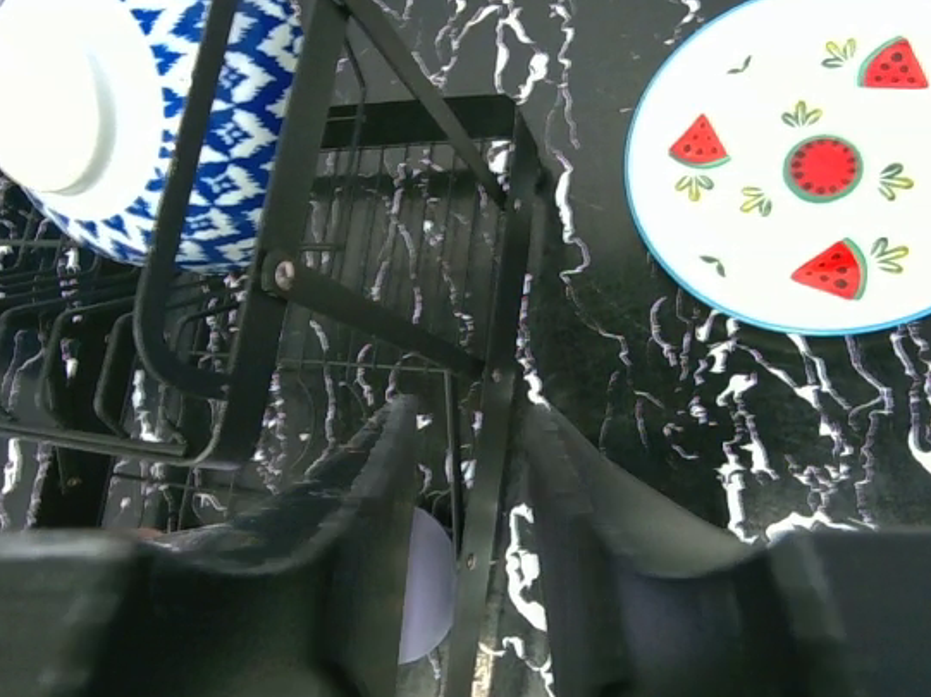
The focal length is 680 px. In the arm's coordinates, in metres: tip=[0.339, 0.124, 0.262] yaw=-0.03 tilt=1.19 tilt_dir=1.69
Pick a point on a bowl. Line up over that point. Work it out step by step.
Bowl: pixel (80, 66)
Spot straight below the gripper: (632, 486)
Error right in the picture ≈ -0.098 m
Error up in the picture ≈ 0.096 m
Picture right, in the arm's axes = (cos(yaw), sin(yaw)) = (cos(-0.03), sin(-0.03)) = (1.000, -0.030)
Picture up, in the arm's axes = (-sin(yaw), cos(yaw)) = (0.030, 1.000)
Move = error right × picture right + error up × picture up = -0.098 × (1.000, -0.030) + 0.096 × (0.030, 1.000) = (-0.095, 0.099) m
Target = tip + move = (0.339, 0.124) + (-0.095, 0.099) = (0.244, 0.223) m
Distance to move = √((-0.095)² + 0.099²) = 0.137 m
Lined up to begin with (within 0.02 m)? 0.137 ≥ 0.02, so no
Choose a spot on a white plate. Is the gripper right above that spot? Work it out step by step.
White plate: pixel (912, 212)
Spot straight below the gripper: (632, 486)
Error right in the picture ≈ 0.156 m
Error up in the picture ≈ 0.133 m
Picture right, in the arm's axes = (cos(yaw), sin(yaw)) = (cos(-0.03), sin(-0.03)) = (1.000, -0.030)
Picture up, in the arm's axes = (-sin(yaw), cos(yaw)) = (0.030, 1.000)
Move = error right × picture right + error up × picture up = 0.156 × (1.000, -0.030) + 0.133 × (0.030, 1.000) = (0.160, 0.128) m
Target = tip + move = (0.339, 0.124) + (0.160, 0.128) = (0.499, 0.252) m
Distance to move = √(0.160² + 0.128²) = 0.205 m
Lined up (within 0.02 m)? 0.205 ≥ 0.02, so no
